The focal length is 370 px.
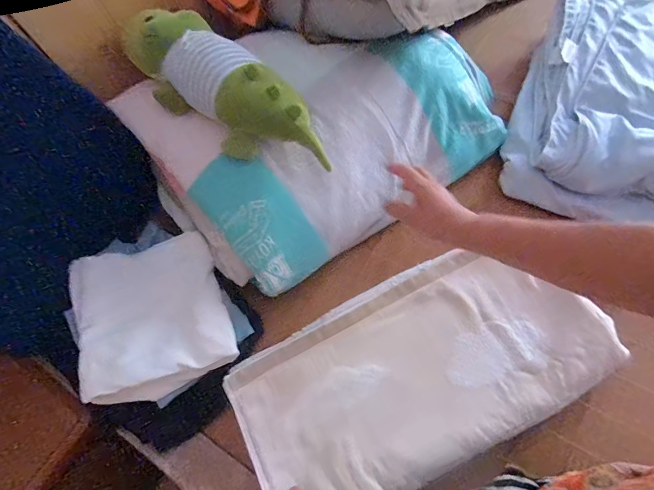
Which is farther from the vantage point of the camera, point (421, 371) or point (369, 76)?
point (369, 76)

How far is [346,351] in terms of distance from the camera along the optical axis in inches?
20.81

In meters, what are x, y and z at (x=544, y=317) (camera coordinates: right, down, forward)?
(0.312, 0.104, 0.514)

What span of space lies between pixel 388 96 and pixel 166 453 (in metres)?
0.64

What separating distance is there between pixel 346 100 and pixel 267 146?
0.16 m

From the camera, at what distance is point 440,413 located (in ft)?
1.57

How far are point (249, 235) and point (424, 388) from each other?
12.83 inches

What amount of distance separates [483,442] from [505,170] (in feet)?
1.46

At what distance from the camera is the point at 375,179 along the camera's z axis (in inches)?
23.52

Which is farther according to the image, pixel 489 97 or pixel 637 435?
pixel 489 97

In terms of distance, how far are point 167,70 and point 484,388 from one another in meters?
0.63

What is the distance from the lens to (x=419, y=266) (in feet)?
1.94

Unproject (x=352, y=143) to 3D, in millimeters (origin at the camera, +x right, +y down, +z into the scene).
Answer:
(42, -163, 593)

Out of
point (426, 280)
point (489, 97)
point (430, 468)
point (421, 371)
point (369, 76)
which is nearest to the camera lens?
point (430, 468)

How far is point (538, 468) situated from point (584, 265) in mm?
290

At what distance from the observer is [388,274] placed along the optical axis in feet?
2.01

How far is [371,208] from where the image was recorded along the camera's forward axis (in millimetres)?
595

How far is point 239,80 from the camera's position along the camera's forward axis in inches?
19.42

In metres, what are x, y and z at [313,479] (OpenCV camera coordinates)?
(-0.017, 0.291, 0.444)

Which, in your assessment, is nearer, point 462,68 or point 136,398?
point 136,398

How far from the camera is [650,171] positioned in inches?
21.01

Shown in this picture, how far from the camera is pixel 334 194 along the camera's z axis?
0.57m

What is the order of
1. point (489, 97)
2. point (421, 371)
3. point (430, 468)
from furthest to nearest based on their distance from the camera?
point (489, 97) > point (421, 371) > point (430, 468)
